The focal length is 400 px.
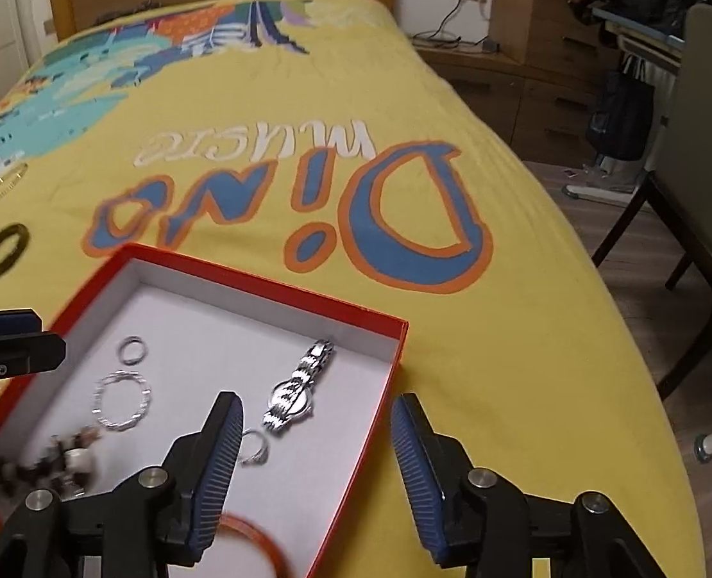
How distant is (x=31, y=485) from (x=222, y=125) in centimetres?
45.3

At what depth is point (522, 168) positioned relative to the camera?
447 mm

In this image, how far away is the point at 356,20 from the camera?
100.8 centimetres

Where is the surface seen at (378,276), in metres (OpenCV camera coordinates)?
(0.015, -0.009, 0.271)

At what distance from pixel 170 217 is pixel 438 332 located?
9.42 inches

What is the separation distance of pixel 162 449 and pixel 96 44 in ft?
4.91

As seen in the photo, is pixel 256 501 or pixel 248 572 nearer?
pixel 248 572

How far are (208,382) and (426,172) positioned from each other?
28.4 cm

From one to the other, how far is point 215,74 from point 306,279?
2.005ft

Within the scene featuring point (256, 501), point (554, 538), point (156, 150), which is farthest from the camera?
point (156, 150)

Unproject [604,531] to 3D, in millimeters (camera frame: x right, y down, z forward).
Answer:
(52, 48, 57)

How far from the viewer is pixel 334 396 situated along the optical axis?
0.697ft

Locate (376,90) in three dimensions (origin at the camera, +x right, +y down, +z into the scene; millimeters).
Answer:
(38, -319, 582)

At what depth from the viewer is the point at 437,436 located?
0.309ft

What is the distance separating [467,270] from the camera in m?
0.28

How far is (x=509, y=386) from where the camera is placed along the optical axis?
220mm

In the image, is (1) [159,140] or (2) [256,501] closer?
(2) [256,501]

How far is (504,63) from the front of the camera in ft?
4.09

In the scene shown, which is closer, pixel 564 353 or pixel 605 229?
pixel 564 353

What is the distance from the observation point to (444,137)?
1.485 feet

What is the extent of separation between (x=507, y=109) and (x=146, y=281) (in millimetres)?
1521

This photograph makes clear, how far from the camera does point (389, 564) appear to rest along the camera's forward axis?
0.493ft

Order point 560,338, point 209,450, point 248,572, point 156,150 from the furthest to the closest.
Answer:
point 156,150 > point 560,338 > point 248,572 > point 209,450
